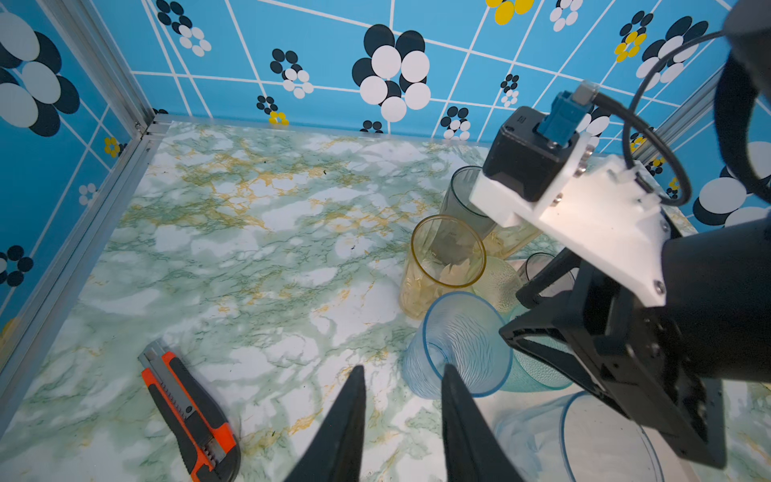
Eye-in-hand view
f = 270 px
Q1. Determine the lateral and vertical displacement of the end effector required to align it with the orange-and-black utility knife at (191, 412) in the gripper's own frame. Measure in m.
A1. left: 0.212, down: 0.195

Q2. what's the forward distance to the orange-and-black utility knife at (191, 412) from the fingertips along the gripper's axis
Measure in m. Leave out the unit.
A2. 0.105

